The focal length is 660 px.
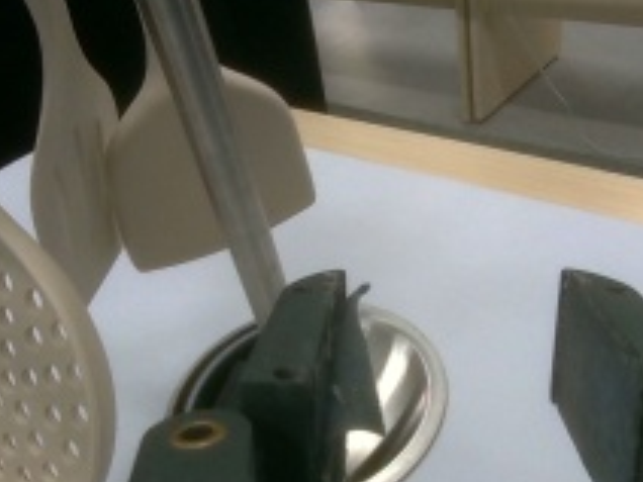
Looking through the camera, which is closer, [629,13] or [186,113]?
[186,113]

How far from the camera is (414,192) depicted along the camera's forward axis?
0.488 meters

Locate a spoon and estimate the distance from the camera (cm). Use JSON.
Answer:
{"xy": [71, 180], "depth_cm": 26.9}

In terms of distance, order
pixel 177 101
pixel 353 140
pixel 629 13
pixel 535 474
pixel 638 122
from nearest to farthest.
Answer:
pixel 177 101 → pixel 535 474 → pixel 353 140 → pixel 629 13 → pixel 638 122

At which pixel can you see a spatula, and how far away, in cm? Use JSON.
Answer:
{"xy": [165, 180], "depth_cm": 30.5}

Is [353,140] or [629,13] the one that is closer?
[353,140]

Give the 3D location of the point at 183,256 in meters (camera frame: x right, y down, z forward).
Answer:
(-0.066, 0.008, 0.331)

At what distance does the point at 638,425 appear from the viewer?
0.070 metres

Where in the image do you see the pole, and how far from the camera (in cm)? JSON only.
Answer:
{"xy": [192, 98], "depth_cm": 24.3}

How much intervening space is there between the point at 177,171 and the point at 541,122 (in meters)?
1.683

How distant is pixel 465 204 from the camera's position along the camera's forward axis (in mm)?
464

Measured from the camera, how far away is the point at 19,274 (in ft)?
0.645

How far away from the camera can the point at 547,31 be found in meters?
2.022

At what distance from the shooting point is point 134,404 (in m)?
0.370

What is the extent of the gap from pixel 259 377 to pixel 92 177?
234 millimetres

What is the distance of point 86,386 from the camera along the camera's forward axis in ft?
0.634

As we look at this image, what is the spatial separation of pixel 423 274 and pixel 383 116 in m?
1.682

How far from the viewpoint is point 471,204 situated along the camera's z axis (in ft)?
1.517

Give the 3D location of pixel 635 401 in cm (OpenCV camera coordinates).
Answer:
(3.6, 1.8, 7.1)

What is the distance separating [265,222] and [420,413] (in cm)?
12.3
